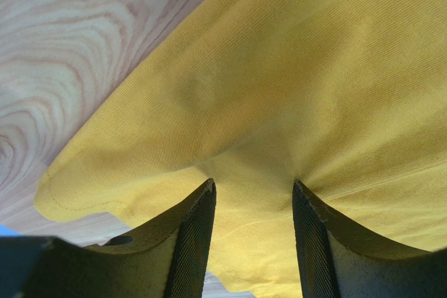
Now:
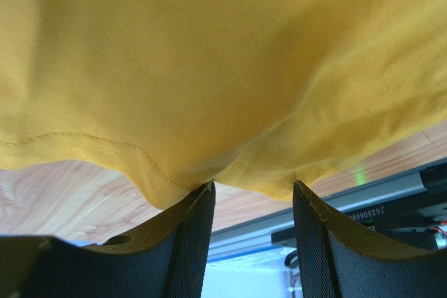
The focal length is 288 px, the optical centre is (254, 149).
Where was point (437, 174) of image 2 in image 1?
out of view
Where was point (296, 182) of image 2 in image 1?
on the gripper
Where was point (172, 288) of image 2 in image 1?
on the gripper
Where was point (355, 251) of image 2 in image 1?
on the gripper
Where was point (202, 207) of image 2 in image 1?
on the gripper
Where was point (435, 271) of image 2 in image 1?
on the gripper
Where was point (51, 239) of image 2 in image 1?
on the gripper
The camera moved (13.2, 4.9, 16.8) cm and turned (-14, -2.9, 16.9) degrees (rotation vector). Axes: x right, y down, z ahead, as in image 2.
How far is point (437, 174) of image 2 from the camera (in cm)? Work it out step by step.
Match in image 1: out of view, so can't triangulate
Estimated depth ~ 16.9 cm
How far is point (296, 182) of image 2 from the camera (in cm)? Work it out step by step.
Match in image 1: it moves with the camera, so can't triangulate
Estimated depth ~ 14.1 cm
